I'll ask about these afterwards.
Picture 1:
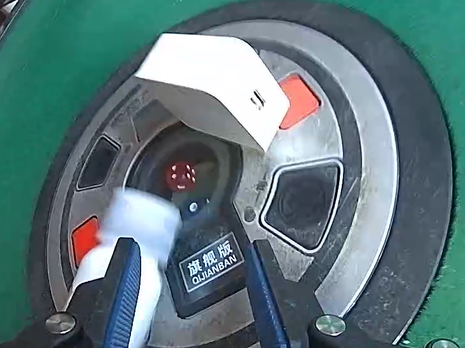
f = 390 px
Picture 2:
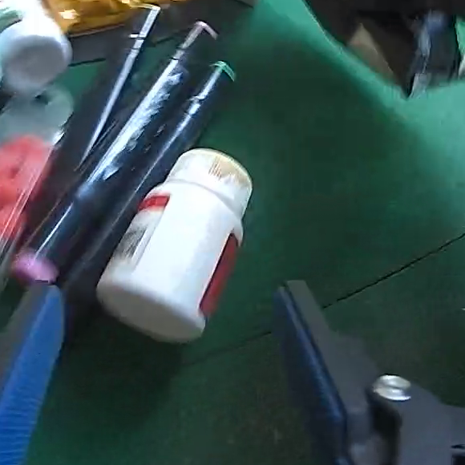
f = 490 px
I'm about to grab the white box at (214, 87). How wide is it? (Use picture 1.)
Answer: Maybe 6.2 cm.
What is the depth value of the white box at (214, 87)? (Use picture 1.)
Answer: 13.3 cm from the camera.
